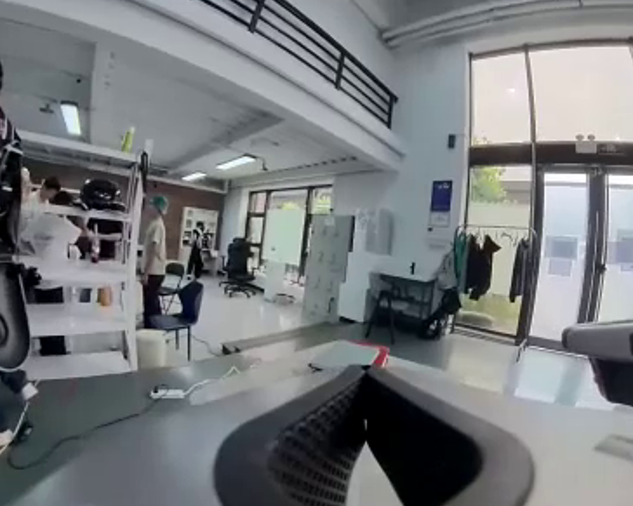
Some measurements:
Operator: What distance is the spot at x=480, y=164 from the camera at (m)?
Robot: 3.09 metres.
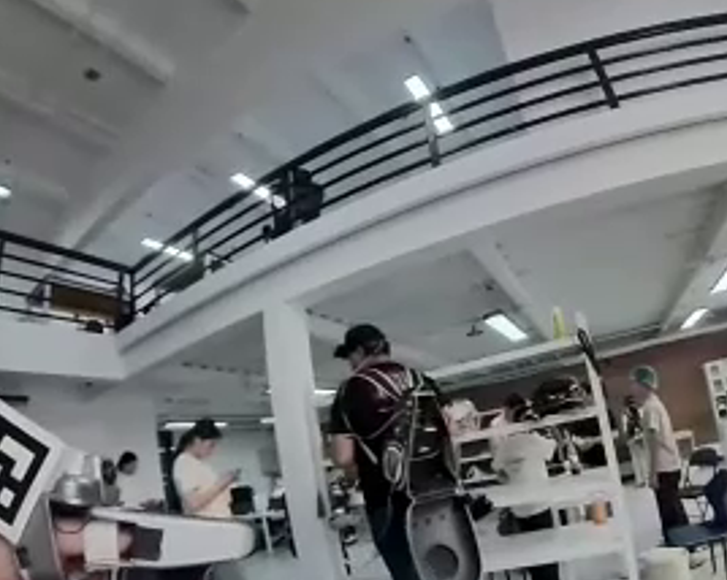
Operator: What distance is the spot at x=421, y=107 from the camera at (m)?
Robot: 3.15 metres.
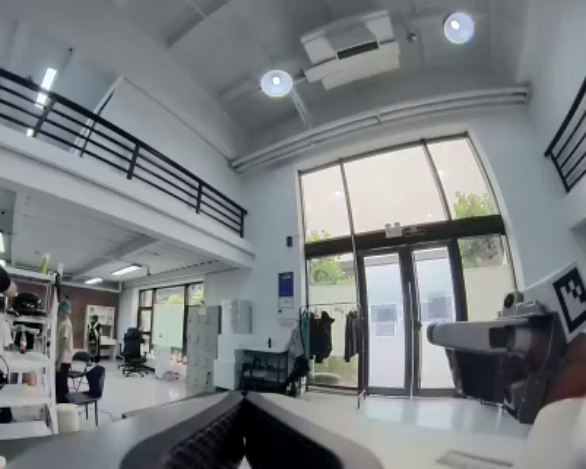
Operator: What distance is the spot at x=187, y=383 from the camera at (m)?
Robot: 3.43 metres.
